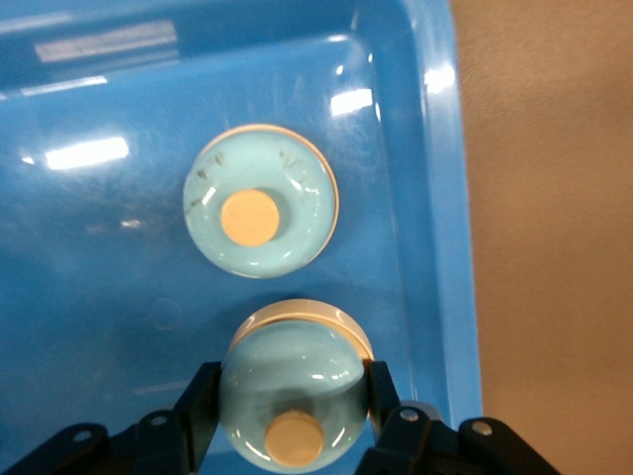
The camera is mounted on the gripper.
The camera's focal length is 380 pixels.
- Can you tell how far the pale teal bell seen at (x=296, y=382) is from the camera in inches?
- 5.2 inches.
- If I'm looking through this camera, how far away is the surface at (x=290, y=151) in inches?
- 5.4 inches.
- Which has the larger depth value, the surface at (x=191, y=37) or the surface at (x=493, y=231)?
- The surface at (x=493, y=231).
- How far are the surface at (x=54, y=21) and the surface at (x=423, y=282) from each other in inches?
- 6.6 inches.
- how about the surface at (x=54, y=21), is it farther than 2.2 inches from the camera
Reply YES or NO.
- YES.
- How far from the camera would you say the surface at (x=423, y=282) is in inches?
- 6.4 inches.
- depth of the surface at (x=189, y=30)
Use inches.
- 5.6 inches.
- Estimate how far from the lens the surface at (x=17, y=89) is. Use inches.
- 6.2 inches.
